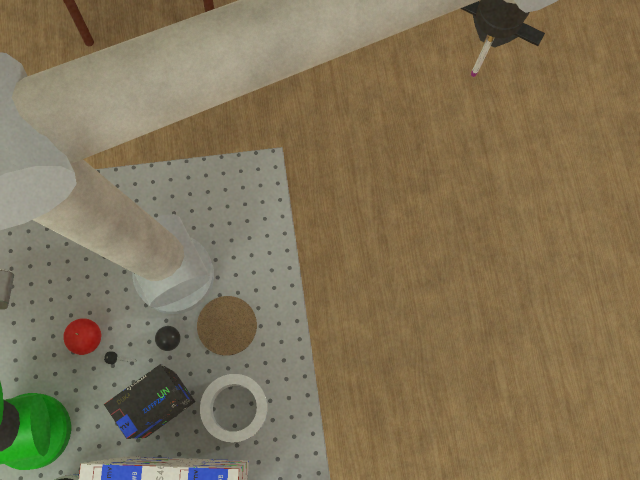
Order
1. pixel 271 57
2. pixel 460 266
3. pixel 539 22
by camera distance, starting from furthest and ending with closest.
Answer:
pixel 539 22
pixel 460 266
pixel 271 57

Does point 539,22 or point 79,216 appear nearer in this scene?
point 79,216

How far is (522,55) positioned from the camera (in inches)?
90.42

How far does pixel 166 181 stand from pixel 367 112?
1.02m

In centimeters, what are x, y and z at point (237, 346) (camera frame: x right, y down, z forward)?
(-14.3, 18.5, 126.2)

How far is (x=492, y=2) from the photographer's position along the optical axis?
86.7 cm

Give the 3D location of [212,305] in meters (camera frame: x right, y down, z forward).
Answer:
(-0.189, 0.115, 1.278)

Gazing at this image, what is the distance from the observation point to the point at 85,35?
216.8cm

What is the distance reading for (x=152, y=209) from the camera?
1321mm

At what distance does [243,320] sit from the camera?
127.4 centimetres

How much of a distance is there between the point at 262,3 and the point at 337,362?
147.9 centimetres

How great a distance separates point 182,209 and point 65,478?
490 millimetres

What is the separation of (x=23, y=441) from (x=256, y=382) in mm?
362

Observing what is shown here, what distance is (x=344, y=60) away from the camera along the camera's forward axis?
2260mm

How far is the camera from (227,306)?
1.28m

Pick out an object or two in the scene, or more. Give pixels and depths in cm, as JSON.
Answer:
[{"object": "coaster", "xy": [226, 325], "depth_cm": 127.0}]

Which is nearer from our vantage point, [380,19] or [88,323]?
[380,19]

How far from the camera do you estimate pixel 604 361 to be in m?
2.06
